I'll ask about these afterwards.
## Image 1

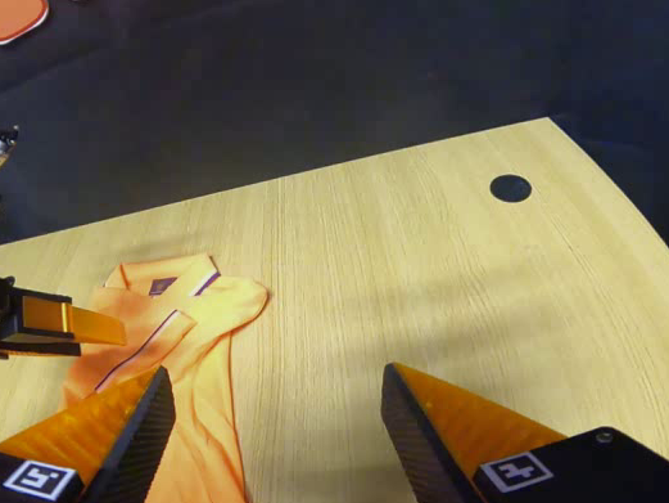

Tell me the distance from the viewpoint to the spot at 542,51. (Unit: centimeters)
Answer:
43.9 cm
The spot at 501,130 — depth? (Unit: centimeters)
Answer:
55.3 cm
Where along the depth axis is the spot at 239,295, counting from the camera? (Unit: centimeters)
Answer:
43.8 cm
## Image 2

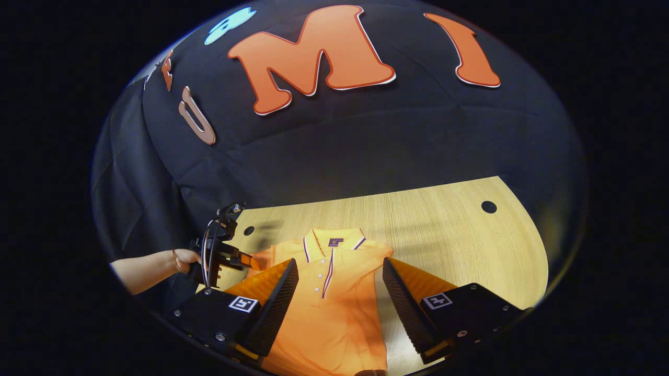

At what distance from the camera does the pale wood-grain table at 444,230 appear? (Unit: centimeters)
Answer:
34.9 cm
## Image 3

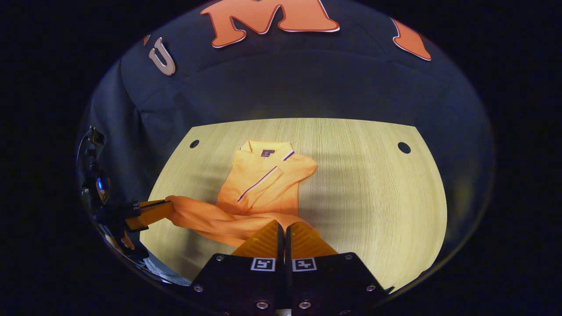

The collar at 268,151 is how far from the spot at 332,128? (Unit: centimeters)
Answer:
24.3 cm
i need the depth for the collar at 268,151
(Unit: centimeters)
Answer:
44.4 cm
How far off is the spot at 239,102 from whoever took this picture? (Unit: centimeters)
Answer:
47.9 cm
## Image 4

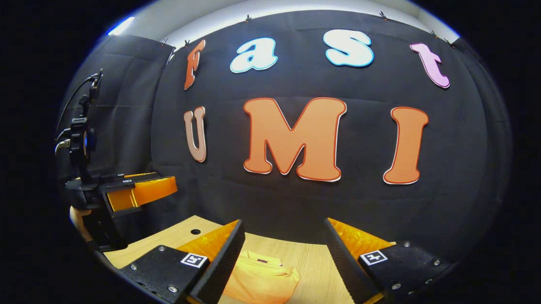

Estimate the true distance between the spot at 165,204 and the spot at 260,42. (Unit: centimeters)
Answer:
116.5 cm
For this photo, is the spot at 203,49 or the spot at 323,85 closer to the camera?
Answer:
the spot at 323,85
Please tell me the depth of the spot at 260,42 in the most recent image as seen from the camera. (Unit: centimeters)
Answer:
53.1 cm
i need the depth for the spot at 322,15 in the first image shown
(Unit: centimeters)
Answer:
38.8 cm
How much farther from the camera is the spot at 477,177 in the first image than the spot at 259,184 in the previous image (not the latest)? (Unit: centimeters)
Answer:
15.8 cm
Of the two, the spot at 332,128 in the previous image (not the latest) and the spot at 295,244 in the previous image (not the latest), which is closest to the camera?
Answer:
the spot at 295,244 in the previous image (not the latest)
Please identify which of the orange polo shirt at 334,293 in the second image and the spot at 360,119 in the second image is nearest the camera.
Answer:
the orange polo shirt at 334,293 in the second image
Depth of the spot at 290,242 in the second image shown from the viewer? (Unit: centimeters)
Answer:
46.7 cm
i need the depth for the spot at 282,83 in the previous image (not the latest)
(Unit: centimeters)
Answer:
38.2 cm
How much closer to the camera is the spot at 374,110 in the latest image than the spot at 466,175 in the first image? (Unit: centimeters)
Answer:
10.4 cm
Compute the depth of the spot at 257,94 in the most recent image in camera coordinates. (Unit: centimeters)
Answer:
55.5 cm
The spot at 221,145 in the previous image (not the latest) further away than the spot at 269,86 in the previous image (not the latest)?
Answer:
yes
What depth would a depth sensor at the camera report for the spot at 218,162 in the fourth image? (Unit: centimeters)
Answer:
65.5 cm
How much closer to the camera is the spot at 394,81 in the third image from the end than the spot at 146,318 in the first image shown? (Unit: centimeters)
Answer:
18.0 cm
